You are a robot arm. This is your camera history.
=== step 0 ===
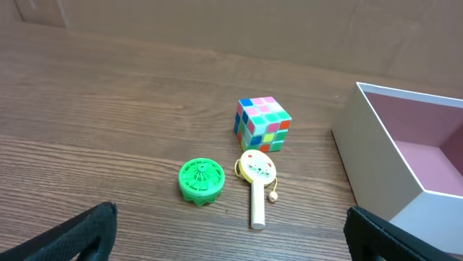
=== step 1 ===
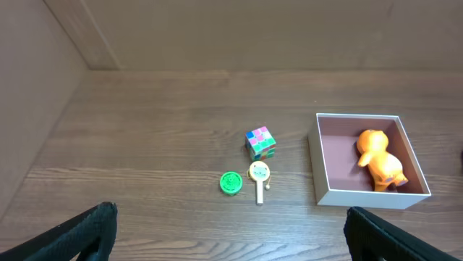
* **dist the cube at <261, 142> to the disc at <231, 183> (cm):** 12.0
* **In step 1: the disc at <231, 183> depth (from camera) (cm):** 53.9
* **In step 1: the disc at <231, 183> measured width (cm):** 5.1
